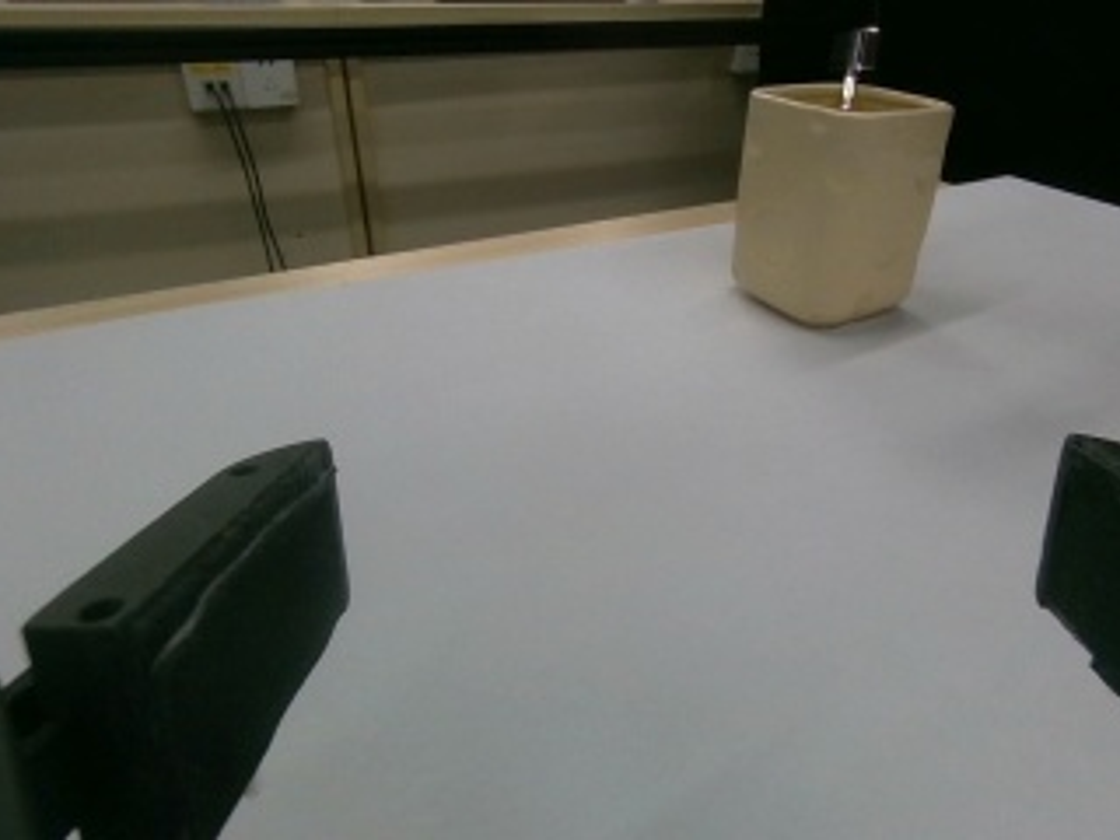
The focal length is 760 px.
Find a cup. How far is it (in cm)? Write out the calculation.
Location: (838, 204)
Edges: (807, 324), (850, 111)
Apparent size = √((850 - 807)² + (324 - 111)²) = 217 px
True size ≈ 10.5 cm
Distance = focal length × true size / apparent size = 760 × 10.5 / 217 = 36.8 cm
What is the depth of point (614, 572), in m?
0.24
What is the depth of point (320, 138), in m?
1.38
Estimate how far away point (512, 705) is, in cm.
20.0
